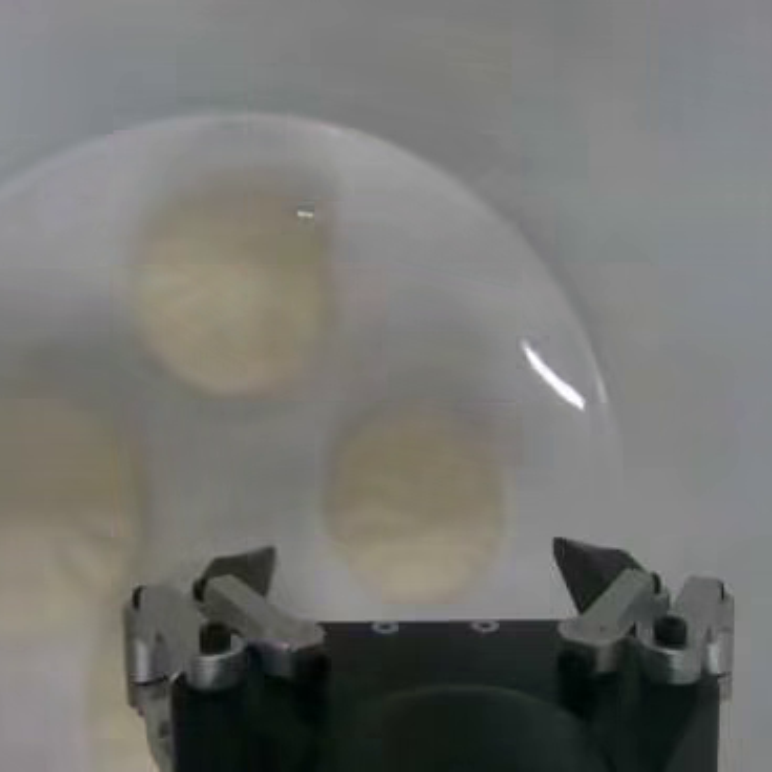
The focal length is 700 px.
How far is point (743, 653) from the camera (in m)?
0.39
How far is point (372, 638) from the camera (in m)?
0.16
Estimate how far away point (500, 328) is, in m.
0.33
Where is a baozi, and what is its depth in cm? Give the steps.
Position in the image: (416, 502)
Opposite edges: (414, 410), (414, 601)
Span in pixels = 601 − 410 = 191 px
Real span ≈ 8.7 cm
Depth = focal length × real span / span in pixels = 700 × 8.7 / 191 = 31.9 cm
